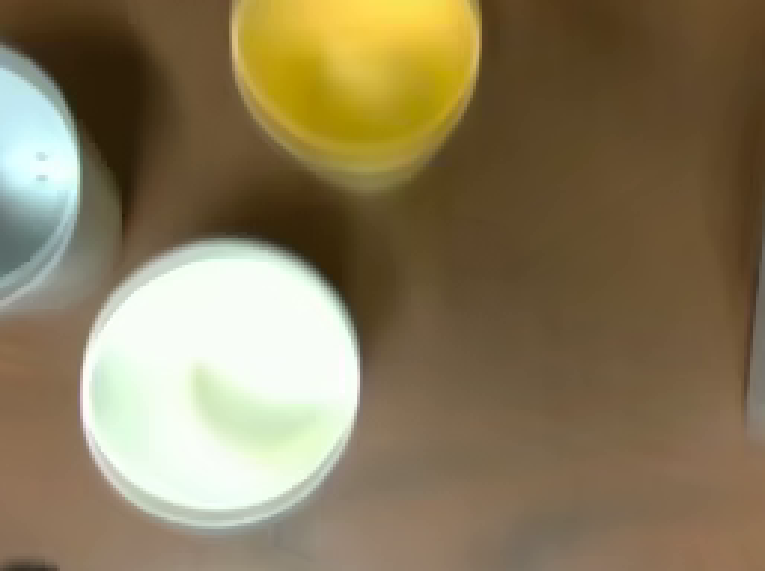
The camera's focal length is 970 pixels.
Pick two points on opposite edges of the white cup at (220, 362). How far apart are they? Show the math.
Physical size ≈ 8.4 cm
Endpoints: (220, 239), (220, 527)
Size in pixels = 527 − 239 = 288 px
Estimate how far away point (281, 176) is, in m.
0.366
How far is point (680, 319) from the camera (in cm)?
37.7
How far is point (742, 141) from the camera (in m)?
0.388
